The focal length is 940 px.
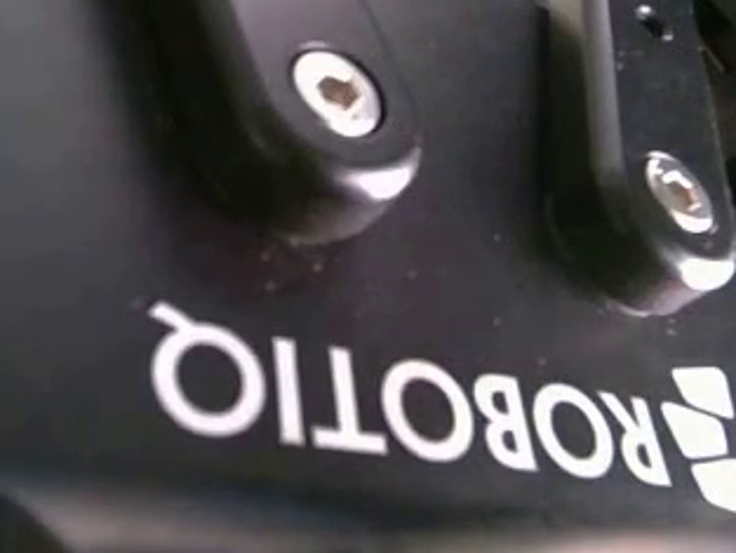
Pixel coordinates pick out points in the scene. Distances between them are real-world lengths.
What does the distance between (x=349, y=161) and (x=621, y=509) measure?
0.036m

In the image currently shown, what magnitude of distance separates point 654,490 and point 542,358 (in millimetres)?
14

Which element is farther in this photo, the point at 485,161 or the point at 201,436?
the point at 485,161

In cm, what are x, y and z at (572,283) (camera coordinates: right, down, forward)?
(1.9, 0.0, 9.0)

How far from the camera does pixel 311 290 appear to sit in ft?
0.242

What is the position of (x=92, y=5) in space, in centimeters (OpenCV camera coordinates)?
(-2.4, -2.3, 7.7)

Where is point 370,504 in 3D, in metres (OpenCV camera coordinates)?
(0.000, 0.016, 0.068)

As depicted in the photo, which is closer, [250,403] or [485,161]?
[250,403]

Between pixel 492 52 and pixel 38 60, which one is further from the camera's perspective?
pixel 492 52

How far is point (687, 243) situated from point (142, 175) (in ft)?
0.165

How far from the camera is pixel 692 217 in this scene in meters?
0.092

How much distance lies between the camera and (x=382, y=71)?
79 millimetres

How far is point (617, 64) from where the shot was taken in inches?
3.92

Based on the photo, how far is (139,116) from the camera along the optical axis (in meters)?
0.074

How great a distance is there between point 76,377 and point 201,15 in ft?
0.101

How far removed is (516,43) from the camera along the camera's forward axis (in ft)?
0.339

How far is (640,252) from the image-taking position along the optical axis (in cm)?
8.8

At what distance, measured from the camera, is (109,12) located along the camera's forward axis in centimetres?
7.7

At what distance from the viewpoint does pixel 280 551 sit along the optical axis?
6.3 cm

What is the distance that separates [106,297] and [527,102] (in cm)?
5.3
